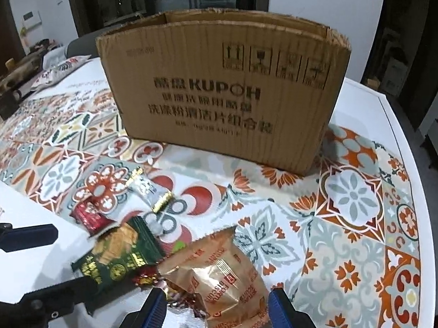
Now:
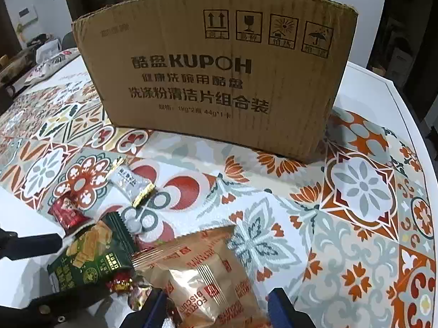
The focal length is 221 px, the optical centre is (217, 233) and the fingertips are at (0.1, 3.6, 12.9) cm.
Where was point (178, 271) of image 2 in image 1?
[199, 268]
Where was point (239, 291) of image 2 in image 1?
[251, 275]
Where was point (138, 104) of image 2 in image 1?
[156, 120]
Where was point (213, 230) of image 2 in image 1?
[219, 232]
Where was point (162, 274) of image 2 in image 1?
[186, 272]
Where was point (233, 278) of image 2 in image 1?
[244, 266]
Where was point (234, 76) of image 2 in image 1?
[245, 101]
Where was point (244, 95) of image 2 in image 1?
[253, 117]
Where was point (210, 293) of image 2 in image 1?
[229, 281]
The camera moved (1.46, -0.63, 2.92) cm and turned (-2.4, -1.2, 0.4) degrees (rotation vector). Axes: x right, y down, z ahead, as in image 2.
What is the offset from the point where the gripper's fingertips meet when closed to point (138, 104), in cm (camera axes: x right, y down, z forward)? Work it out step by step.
In image 1: (156, 120)
Lens distortion: too large to triangulate
Estimated depth ≈ 18.6 cm
Right of the camera ≈ -8.0 cm
Down from the camera ≈ -13.0 cm
From the fingertips = (right, down, depth) - fingertips = (-8.0, -13.0, 18.6) - (0.1, 3.6, 12.9) = (-8.1, -16.6, 5.7) cm
Between the fingers? no
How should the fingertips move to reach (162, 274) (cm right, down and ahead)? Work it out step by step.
In image 1: (186, 272)
Lens distortion: too large to triangulate
Estimated depth ≈ 11.7 cm
Right of the camera ≈ -3.0 cm
Down from the camera ≈ 2.3 cm
From the fingertips = (right, down, depth) - fingertips = (-3.0, 2.3, 11.7) - (0.1, 3.6, 12.9) = (-3.1, -1.3, -1.2) cm
Between the fingers? maybe
